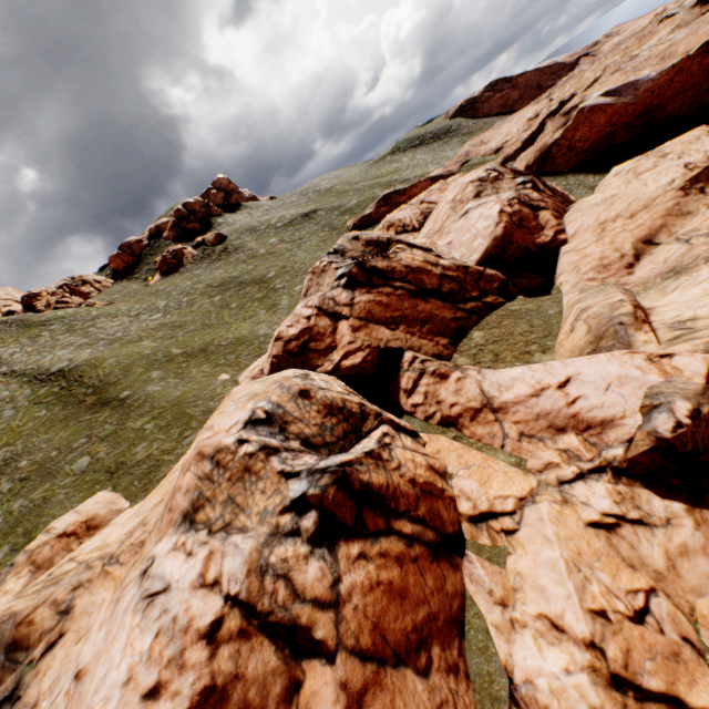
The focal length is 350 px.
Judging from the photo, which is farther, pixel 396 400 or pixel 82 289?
pixel 82 289

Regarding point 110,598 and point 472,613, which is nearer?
point 472,613

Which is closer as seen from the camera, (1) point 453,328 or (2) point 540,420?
(2) point 540,420

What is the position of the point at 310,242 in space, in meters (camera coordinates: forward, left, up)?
(50.53, 6.24, 16.03)

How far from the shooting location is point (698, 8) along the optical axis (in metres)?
45.2

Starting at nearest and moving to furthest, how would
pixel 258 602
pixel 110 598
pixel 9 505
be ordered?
pixel 258 602 < pixel 110 598 < pixel 9 505

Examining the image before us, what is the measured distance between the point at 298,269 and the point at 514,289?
25083 mm

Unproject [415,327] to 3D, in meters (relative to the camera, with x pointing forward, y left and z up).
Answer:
(21.80, -3.78, 1.67)

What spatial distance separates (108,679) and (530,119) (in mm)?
63895

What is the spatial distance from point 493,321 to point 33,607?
25.1 m

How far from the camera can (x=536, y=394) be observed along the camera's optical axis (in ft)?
50.9

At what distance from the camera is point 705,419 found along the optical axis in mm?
11312

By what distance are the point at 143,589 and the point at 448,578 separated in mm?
8959

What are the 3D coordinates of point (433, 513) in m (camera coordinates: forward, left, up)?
(12.61, -2.82, -5.65)

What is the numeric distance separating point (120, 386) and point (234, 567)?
26614 mm

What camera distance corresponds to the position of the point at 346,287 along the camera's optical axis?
22703 millimetres

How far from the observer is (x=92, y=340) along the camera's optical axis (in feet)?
129

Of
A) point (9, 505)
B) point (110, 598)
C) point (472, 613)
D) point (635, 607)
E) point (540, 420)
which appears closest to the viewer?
point (635, 607)

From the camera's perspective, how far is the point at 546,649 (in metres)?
9.21

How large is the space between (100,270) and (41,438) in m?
59.2

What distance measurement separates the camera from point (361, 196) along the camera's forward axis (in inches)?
2322

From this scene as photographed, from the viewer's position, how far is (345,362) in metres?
20.1

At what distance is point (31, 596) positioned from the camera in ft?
44.3
